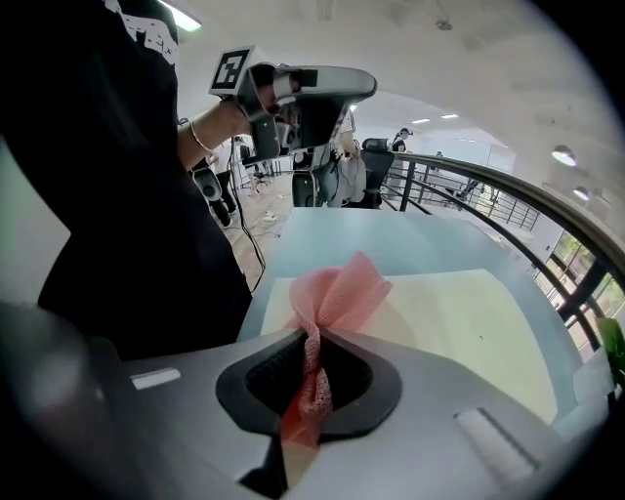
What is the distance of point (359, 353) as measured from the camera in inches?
2.81

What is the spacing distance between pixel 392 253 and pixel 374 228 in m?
0.117

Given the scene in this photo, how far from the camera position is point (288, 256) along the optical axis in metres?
0.299

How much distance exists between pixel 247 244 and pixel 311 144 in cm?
184.8

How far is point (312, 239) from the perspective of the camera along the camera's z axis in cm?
34.8

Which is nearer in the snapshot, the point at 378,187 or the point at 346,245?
the point at 346,245

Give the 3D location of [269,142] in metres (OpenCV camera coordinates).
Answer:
(-0.051, -0.133, 0.148)

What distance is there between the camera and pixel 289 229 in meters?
0.387

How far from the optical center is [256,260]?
159.2 centimetres

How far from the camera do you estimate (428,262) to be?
0.275 metres

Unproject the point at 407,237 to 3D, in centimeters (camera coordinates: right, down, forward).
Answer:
(25.7, -4.3, 35.4)

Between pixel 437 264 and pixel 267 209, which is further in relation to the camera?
pixel 267 209

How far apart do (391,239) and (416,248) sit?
0.066 meters

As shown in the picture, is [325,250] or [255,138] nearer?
[255,138]

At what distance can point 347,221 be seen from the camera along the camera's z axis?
428 millimetres

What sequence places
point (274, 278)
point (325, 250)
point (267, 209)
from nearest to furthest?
point (274, 278) < point (325, 250) < point (267, 209)

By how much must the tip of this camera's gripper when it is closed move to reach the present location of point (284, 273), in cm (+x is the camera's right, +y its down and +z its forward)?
(-4.1, -1.7, 15.3)

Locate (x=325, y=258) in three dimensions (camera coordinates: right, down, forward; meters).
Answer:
(0.028, 0.009, 0.293)

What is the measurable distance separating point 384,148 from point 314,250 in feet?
5.519

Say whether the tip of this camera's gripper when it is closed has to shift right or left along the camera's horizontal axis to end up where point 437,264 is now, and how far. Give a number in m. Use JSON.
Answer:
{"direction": "right", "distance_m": 0.286}

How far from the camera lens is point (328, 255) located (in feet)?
0.987

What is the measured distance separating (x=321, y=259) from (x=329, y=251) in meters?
0.031

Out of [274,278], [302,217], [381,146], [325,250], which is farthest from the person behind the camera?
[381,146]

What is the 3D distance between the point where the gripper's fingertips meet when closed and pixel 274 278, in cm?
15.5

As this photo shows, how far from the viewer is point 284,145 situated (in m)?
0.157

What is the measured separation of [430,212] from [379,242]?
98.5cm
